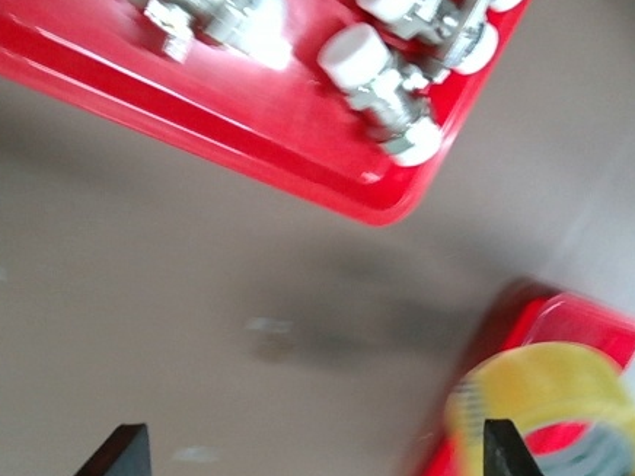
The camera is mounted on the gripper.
> How far does the spot at pixel [89, 377] sit from the spot at pixel [546, 26]?
(A) 97 cm (B) 204 cm (C) 46 cm (D) 22 cm
C
> How far does the spot at pixel [57, 347] lie from the point of view of this shot?
(A) 18 cm (B) 39 cm
B
> When you look at this picture and think about how far things are from the camera, which would you say is nearer, the spot at pixel [546, 26] or the spot at pixel [520, 344]?
(A) the spot at pixel [546, 26] (B) the spot at pixel [520, 344]
A
> Could you estimate how far the spot at pixel [89, 377] is from the camera?
(A) 24 cm (B) 42 cm
B
> In this picture, how far from the camera is the spot at pixel [283, 338]?
(A) 84 cm (B) 48 cm (C) 28 cm
B
> Work out how far the spot at pixel [407, 248] is from the camera's viewpoint.
(A) 14 cm (B) 51 cm (C) 27 cm
B
> If I drew a straight line from the spot at pixel [57, 347] to the spot at pixel [407, 248], how long would it be?
(A) 49 cm (B) 17 cm (C) 29 cm
C
> How far off is the spot at pixel [229, 54] from whoever took this picture?
(A) 18 cm (B) 35 cm (C) 69 cm
B
